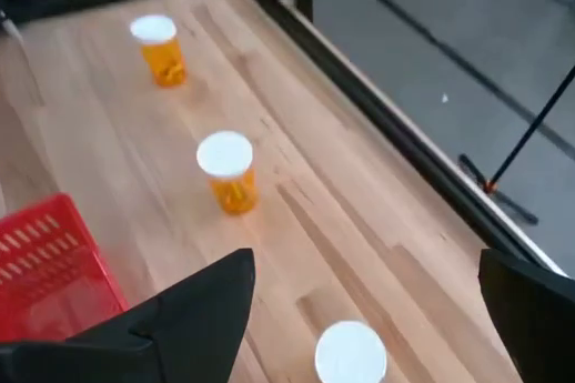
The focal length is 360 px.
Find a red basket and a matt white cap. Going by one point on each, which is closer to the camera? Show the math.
Red basket: pixel (49, 294), depth ≈ 29.0 cm
Matt white cap: pixel (152, 28), depth ≈ 38.9 cm
Compare the depths: 29.0 < 38.9
Answer: red basket
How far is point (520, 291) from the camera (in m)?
0.086
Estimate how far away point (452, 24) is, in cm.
220.5
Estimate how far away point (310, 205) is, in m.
0.359
